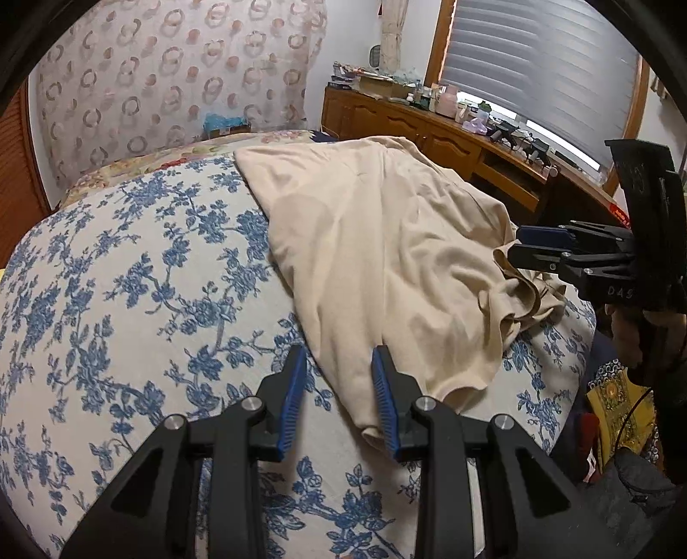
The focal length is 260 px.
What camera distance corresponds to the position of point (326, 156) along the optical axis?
0.993 ft

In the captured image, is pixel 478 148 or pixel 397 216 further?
pixel 478 148

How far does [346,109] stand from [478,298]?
213.6 cm

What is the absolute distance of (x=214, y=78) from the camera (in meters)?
1.307

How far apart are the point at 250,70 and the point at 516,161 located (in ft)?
6.193

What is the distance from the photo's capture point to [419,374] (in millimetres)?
129

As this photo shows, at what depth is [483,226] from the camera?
0.229 metres

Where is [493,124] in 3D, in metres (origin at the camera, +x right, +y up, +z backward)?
(0.913, 0.964, -1.174)

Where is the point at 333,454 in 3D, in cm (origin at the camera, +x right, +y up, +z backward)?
(-0.4, -8.2, -11.0)

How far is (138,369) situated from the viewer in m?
0.114

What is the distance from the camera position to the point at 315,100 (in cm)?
189.5

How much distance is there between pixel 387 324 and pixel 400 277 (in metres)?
0.039

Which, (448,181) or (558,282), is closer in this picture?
(558,282)

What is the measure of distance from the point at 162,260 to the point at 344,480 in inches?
7.71

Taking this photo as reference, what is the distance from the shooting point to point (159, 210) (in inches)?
8.60

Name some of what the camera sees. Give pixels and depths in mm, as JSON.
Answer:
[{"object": "beige garment", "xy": [386, 241], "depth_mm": 192}, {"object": "blue-flowered bedspread", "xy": [129, 280], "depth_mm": 155}, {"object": "wooden cabinet", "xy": [407, 129], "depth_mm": 1405}]

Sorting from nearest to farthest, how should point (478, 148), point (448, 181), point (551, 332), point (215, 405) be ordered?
point (215, 405), point (551, 332), point (448, 181), point (478, 148)

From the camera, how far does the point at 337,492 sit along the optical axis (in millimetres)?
96
